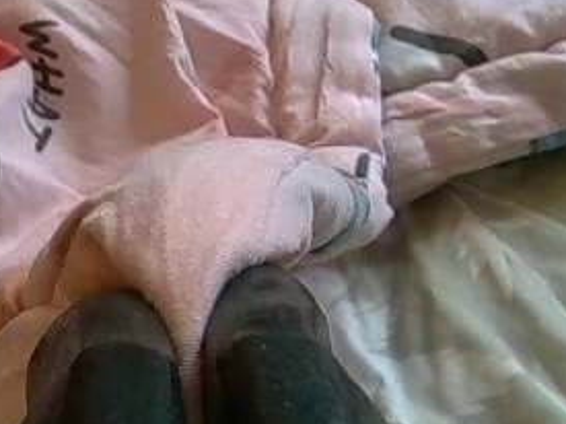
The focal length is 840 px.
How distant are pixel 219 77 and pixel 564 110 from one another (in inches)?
6.80

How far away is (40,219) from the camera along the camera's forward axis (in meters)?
0.325

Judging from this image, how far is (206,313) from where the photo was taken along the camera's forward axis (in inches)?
3.10

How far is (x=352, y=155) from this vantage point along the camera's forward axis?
0.369m

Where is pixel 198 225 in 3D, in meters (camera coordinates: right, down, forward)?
(-0.009, 0.001, 0.088)

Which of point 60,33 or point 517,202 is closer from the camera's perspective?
point 60,33

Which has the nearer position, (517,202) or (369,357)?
(369,357)

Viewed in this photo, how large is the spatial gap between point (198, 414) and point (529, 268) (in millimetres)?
359

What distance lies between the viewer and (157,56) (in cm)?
36.8

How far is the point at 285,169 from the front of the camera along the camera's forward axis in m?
0.108

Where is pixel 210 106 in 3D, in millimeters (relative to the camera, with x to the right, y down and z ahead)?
(-33, -47, 367)

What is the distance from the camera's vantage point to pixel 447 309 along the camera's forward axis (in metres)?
0.389

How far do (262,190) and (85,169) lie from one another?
26.4cm

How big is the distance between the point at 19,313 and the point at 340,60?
283 millimetres

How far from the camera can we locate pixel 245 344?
0.070 metres

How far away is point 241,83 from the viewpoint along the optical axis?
373 mm

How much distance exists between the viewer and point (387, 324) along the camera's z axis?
0.382m

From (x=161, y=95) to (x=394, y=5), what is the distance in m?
0.143

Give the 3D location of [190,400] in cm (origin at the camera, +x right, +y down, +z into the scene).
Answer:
(-0.8, 1.7, 7.2)

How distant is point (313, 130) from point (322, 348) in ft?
0.984
